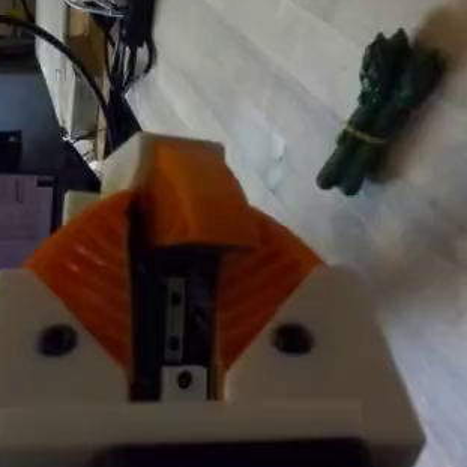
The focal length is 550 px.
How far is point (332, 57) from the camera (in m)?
0.35
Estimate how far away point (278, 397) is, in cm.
10.0
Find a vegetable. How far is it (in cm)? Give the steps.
Pixel: (380, 108)
Endpoints: (327, 189), (416, 42)
Span in pixels = sqrt((416 - 327)^2 + (189 - 42)^2) = 172 px
Real span ≈ 9.2 cm
Depth = focal length * real span / span in pixels = 550 * 9.2 / 172 = 29.4 cm
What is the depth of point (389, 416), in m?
0.10
